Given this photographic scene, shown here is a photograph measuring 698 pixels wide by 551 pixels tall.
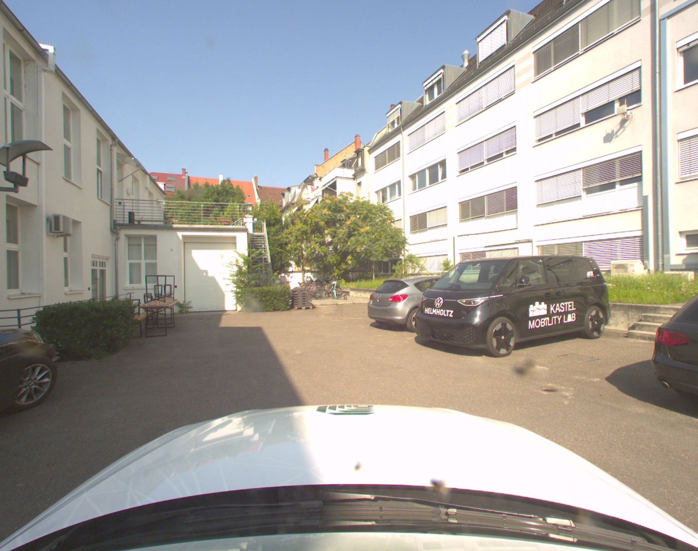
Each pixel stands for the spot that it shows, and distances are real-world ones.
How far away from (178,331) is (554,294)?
30.4 ft

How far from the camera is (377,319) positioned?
9.58 metres

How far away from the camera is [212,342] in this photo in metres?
7.85

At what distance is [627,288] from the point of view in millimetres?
9422

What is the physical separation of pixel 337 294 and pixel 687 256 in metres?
15.0

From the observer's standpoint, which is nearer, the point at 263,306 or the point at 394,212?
the point at 263,306

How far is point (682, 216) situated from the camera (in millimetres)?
11853

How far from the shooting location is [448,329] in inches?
264

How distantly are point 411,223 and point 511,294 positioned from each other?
20071mm

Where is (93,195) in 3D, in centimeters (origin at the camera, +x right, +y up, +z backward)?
(-983, 304, -1302)

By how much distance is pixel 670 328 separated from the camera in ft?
12.5

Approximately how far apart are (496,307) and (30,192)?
1173cm

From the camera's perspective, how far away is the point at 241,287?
15.9 m

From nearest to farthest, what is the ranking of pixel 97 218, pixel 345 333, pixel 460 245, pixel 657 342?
pixel 657 342 < pixel 345 333 < pixel 97 218 < pixel 460 245

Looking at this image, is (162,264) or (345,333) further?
(162,264)

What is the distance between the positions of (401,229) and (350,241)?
3.60m

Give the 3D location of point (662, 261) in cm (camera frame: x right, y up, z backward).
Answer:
(1082, 47, -1223)

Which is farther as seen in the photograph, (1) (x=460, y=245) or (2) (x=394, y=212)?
(2) (x=394, y=212)

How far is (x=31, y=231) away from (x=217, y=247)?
318 inches

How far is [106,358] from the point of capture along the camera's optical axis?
6382 mm

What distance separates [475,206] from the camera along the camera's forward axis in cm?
2023

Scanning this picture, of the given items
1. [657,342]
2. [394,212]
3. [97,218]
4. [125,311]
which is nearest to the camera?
[657,342]

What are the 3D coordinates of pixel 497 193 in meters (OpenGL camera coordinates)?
(7.94, 4.35, -18.78)
